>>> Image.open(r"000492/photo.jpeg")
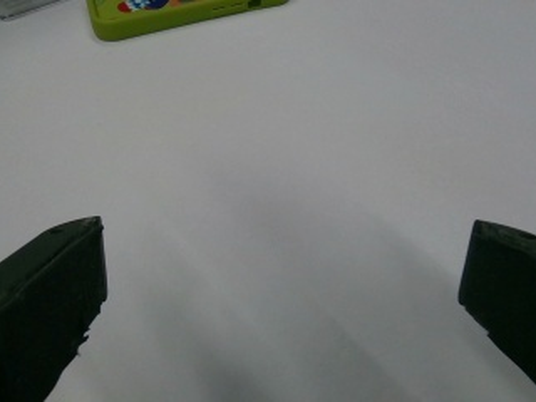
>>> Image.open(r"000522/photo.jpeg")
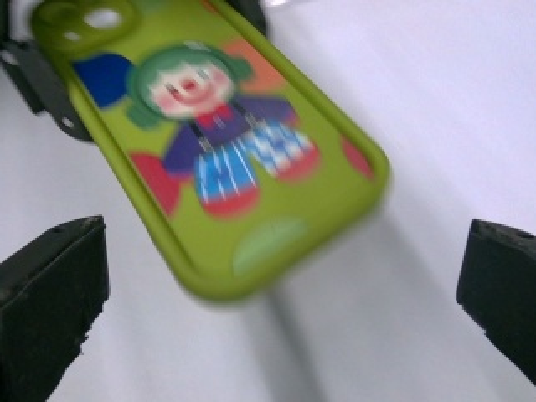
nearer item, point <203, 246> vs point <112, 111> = point <203, 246>
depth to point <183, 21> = 6 in
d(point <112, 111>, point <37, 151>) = 6 in
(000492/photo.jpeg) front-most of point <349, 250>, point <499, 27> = point <349, 250>
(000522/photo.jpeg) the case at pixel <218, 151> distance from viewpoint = 5 in
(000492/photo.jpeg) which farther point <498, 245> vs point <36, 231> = point <36, 231>
